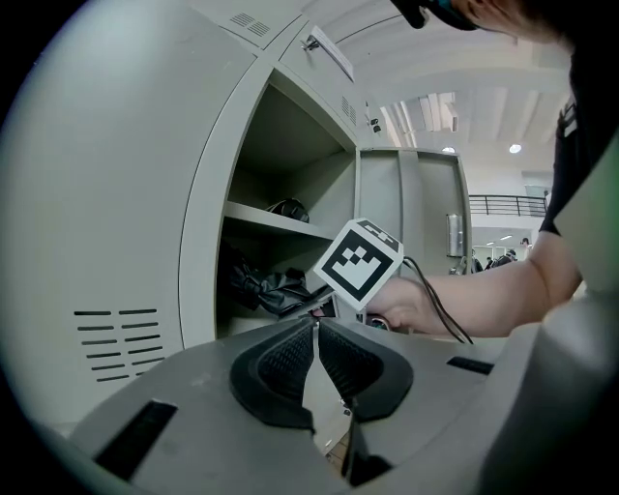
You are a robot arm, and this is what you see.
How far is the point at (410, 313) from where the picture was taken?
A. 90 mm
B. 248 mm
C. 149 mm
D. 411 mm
C. 149 mm
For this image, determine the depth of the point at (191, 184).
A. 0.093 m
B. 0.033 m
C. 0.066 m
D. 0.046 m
A. 0.093 m
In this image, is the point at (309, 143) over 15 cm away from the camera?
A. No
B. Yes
B. Yes
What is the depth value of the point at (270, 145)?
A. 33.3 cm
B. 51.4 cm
A. 33.3 cm
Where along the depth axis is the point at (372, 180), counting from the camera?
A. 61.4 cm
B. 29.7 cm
B. 29.7 cm
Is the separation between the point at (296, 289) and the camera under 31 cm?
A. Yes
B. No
A. Yes
